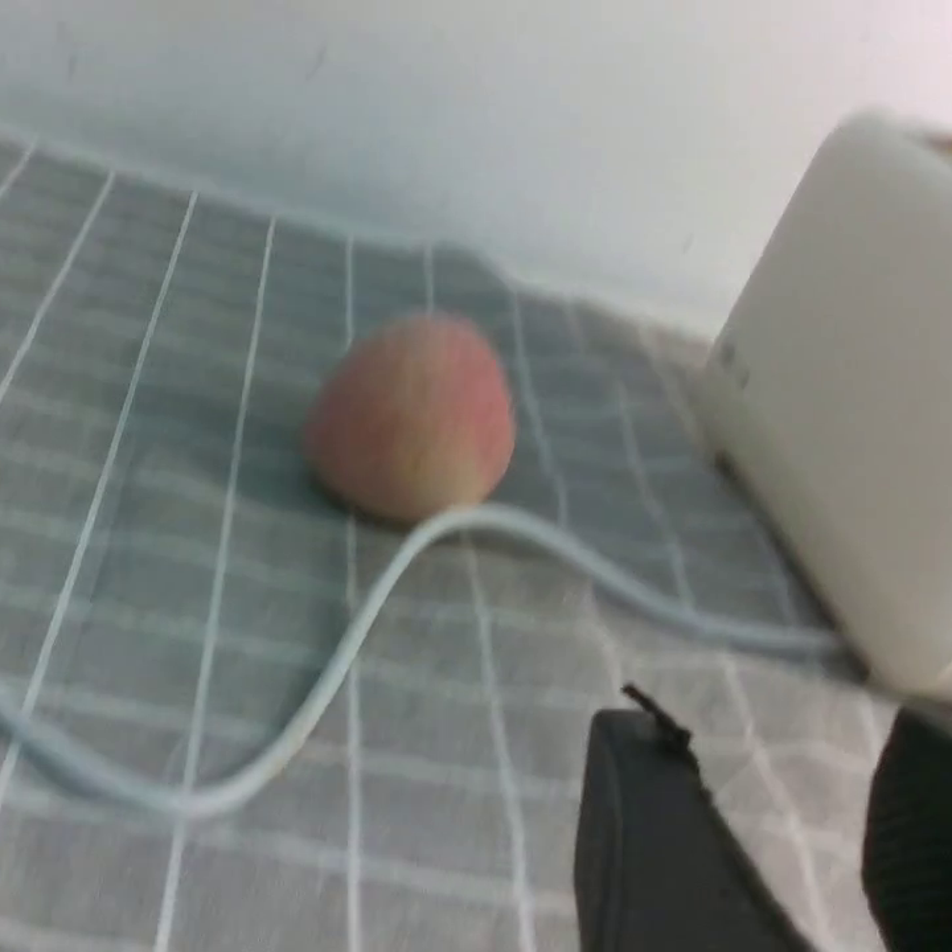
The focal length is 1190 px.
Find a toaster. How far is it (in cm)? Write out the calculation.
Location: (914, 396)
Edge pixels: (926, 142), (926, 694)
Size in pixels = 694 - 142 = 552 px
Real size ≈ 21.7 cm
Distance from the camera = focal length × real size / size in pixels = 1190 × 21.7 / 552 = 46.8 cm
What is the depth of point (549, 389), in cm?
57.8
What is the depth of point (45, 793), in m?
0.306
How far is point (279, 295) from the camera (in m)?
0.623
